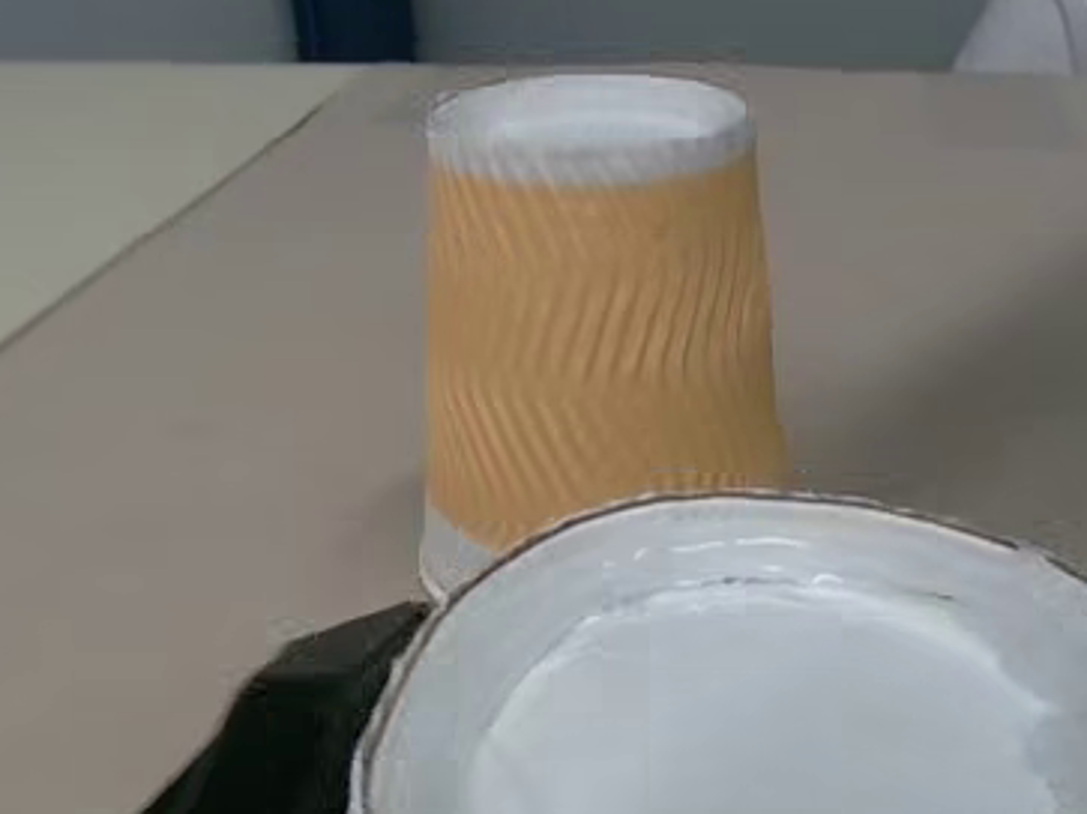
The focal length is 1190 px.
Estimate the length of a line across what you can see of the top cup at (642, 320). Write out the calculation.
Physical span: about 5.5 cm
Endpoints: (430, 342), (767, 308)
Apparent span = sqrt((767 - 430)^2 + (342 - 308)^2) = 339 px
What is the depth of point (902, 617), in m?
0.074
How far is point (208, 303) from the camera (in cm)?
34.1
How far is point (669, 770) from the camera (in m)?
0.067
